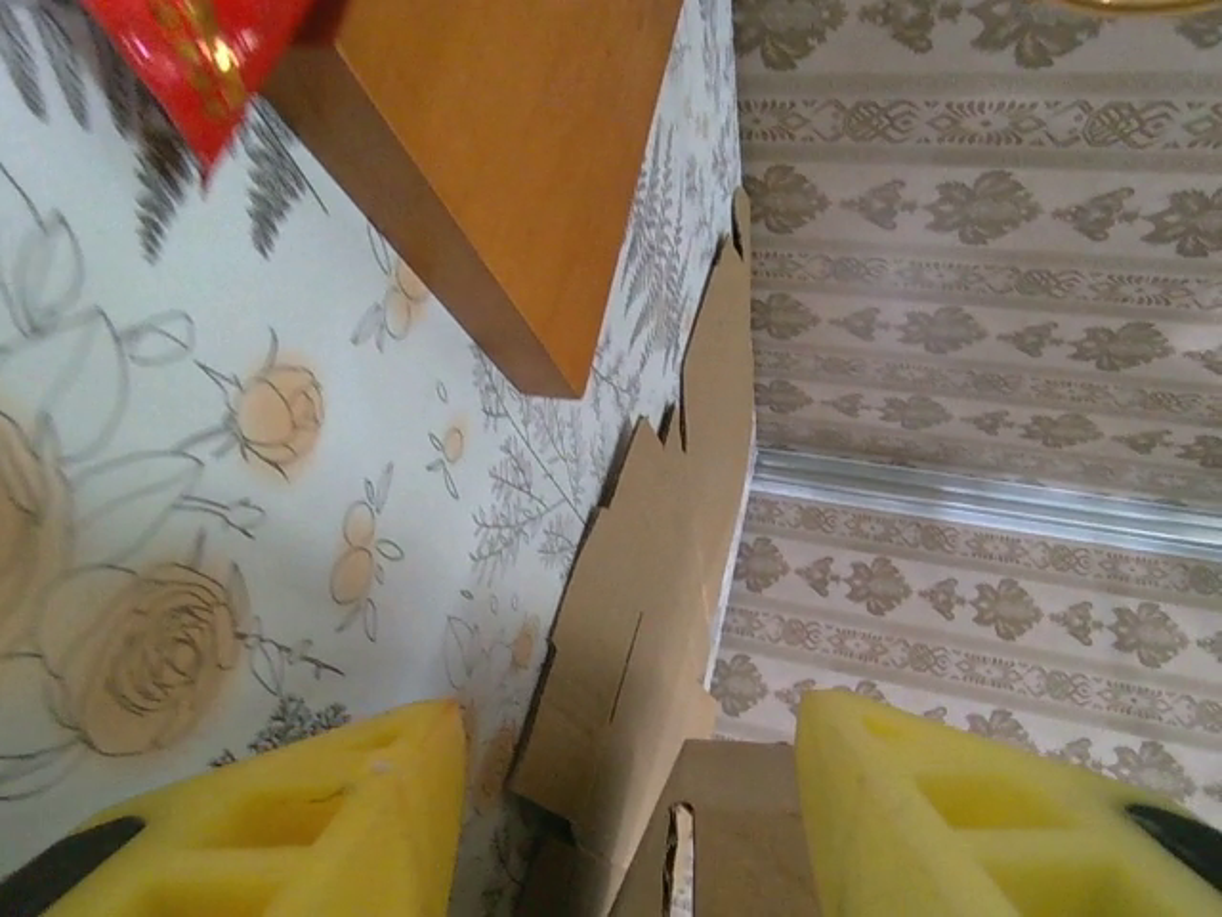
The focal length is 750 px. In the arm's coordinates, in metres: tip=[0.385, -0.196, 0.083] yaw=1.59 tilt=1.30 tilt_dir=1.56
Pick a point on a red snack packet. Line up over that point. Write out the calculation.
Red snack packet: at (201, 56)
Going straight down, the gripper lands at: (202, 643)
Error right in the picture ≈ 0.011 m
Error up in the picture ≈ 0.077 m
Picture right, in the arm's axes = (cos(yaw), sin(yaw)) = (cos(1.59), sin(1.59)) = (-0.019, 1.000)
Picture up, in the arm's axes = (-sin(yaw), cos(yaw)) = (-1.000, -0.019)
Move = error right × picture right + error up × picture up = 0.011 × (-0.019, 1.000) + 0.077 × (-1.000, -0.019) = (-0.077, 0.010) m
Goal = tip + move = (0.385, -0.196) + (-0.077, 0.010) = (0.308, -0.186) m
Distance to move = √((-0.077)² + 0.010²) = 0.078 m
Lined up before moving (within 0.02 m)? 0.078 ≥ 0.02, so no
